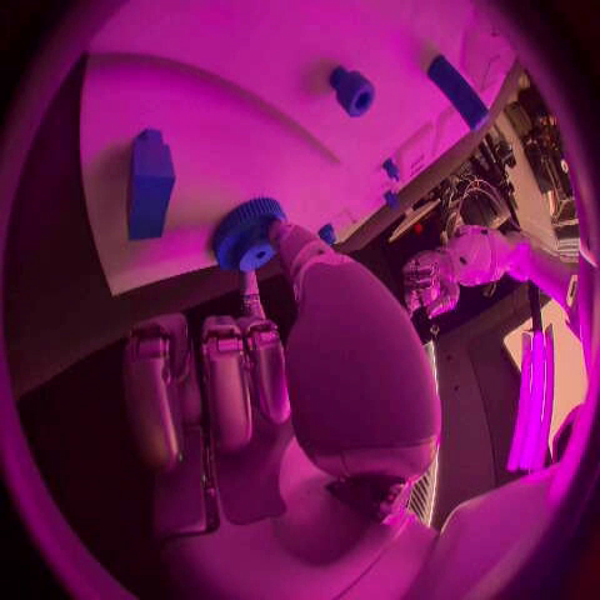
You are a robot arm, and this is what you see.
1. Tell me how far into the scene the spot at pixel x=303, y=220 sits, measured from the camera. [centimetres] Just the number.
17.0
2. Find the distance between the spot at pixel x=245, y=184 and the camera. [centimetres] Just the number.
8.7
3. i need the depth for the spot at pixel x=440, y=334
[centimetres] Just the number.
194.4
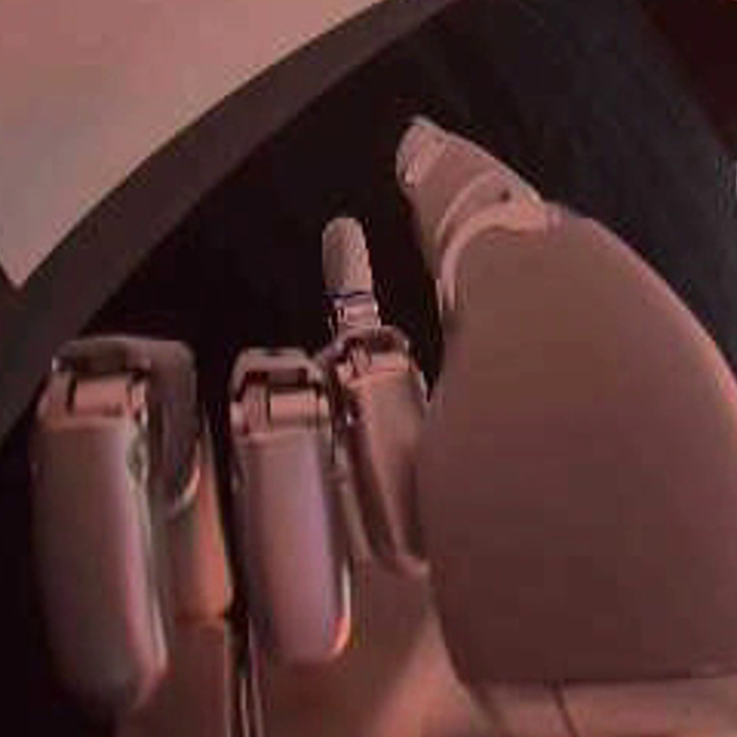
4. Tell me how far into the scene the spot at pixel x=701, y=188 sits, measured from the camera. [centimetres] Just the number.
139.9
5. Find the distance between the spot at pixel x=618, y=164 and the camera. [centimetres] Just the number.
115.6
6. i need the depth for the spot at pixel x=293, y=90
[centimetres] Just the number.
28.2
